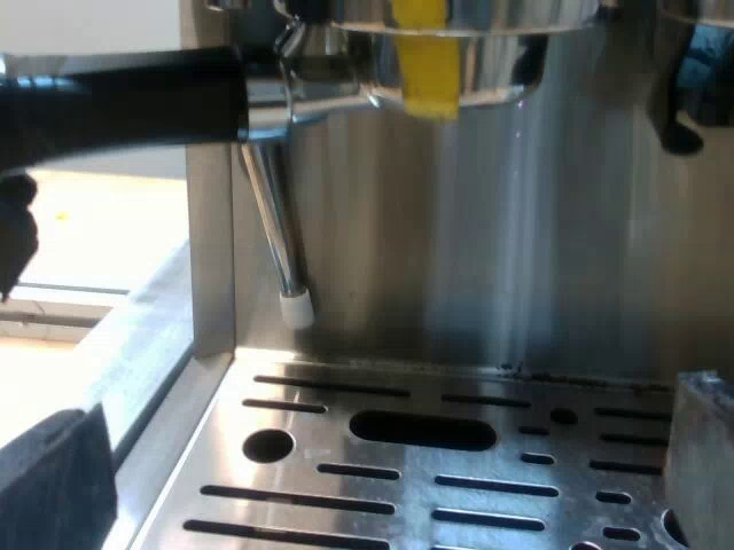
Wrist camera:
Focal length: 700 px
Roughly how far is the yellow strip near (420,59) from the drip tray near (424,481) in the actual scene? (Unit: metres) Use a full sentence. The drip tray near (424,481) lies at a distance from the yellow strip near (420,59) of about 0.141 metres.
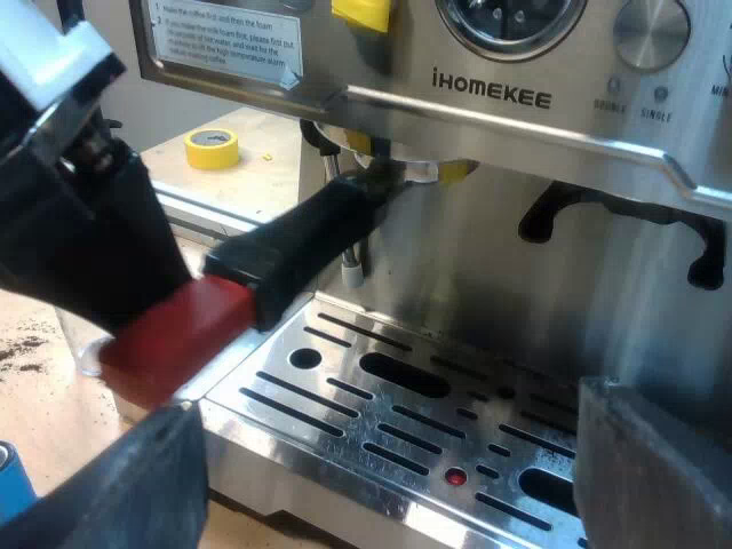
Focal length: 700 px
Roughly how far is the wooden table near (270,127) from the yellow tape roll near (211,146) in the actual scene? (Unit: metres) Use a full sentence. The yellow tape roll near (211,146) lies at a distance from the wooden table near (270,127) of about 0.126 metres.
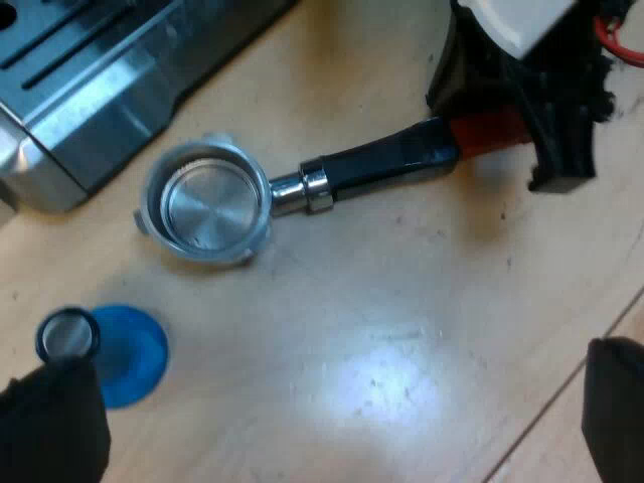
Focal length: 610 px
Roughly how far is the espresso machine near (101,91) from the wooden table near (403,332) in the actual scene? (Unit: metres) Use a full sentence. The wooden table near (403,332) lies at a distance from the espresso machine near (101,91) of about 0.185 metres.
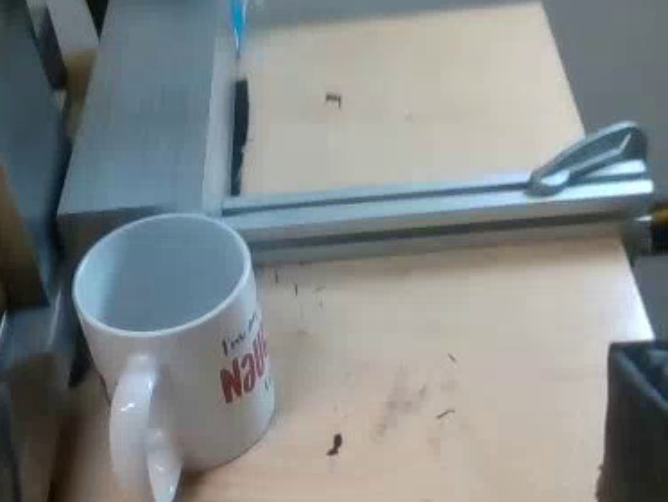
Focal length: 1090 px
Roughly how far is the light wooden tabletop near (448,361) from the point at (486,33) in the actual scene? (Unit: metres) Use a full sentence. The point at (486,33) lies at a distance from the light wooden tabletop near (448,361) of about 0.325 metres.
